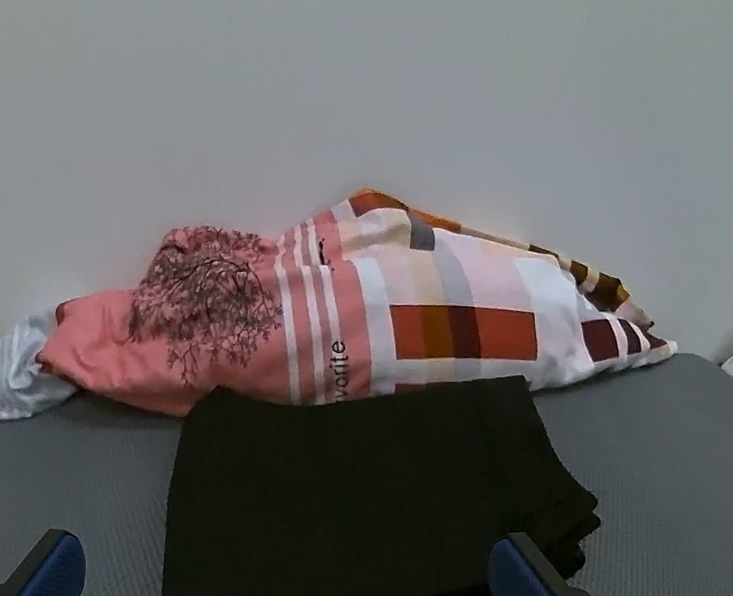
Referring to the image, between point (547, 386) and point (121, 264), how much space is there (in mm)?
531

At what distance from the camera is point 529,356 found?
49.1 cm

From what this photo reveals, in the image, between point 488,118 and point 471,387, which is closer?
point 471,387

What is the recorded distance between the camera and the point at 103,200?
0.514 metres

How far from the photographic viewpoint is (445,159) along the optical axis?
59.4 cm

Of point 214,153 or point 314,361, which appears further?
point 214,153

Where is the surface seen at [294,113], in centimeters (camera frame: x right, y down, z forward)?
(-7.6, -22.1, 53.7)

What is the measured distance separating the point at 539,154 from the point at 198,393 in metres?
0.531

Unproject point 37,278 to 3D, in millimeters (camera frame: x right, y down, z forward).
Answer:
(-417, -44, 517)

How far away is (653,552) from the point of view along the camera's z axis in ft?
0.989

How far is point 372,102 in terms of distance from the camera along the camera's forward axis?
552 mm

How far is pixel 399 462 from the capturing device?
0.348 m

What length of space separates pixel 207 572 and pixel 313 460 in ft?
0.419

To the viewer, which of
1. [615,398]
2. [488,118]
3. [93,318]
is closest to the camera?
[93,318]

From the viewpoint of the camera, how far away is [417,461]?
34.8cm

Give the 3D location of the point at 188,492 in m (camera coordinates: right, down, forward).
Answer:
(-0.126, 0.138, 0.307)

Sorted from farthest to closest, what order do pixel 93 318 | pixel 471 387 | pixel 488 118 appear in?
pixel 488 118 → pixel 93 318 → pixel 471 387

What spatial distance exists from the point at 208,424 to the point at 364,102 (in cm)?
40.8

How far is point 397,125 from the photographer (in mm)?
568

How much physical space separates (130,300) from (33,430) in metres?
0.180

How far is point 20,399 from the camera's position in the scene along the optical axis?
1.353ft

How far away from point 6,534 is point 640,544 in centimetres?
52.2

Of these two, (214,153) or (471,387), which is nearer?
(471,387)
